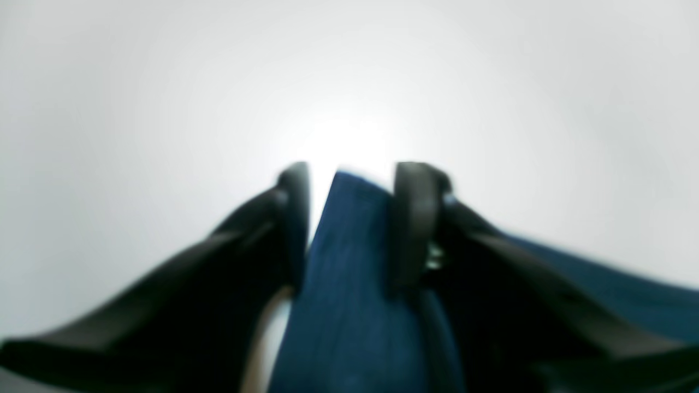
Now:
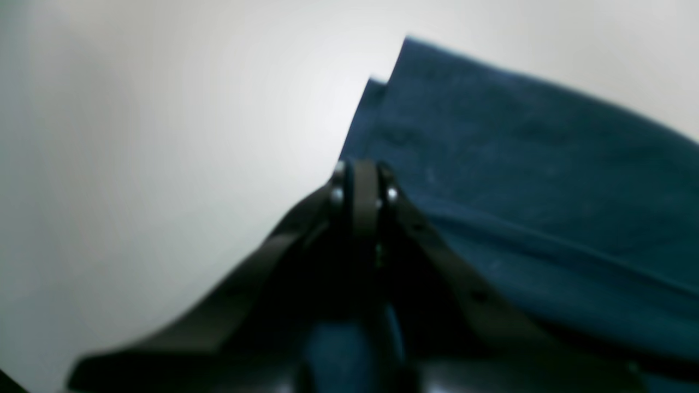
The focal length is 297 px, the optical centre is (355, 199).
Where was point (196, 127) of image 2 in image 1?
out of view
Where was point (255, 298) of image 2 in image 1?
on the gripper
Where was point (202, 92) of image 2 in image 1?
out of view
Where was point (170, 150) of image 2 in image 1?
out of view
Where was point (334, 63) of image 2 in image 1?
out of view
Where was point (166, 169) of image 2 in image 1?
out of view
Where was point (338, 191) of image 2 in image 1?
on the gripper
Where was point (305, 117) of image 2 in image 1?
out of view
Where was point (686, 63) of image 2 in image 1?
out of view
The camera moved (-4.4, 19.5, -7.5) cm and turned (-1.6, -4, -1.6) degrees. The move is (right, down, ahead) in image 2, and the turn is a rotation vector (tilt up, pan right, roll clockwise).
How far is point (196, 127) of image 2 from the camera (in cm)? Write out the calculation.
Same point in image 1: out of view, so can't triangulate
Depth: about 16.6 cm
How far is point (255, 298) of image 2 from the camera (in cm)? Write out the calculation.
Same point in image 1: it moves with the camera, so can't triangulate
Depth: about 6.0 cm
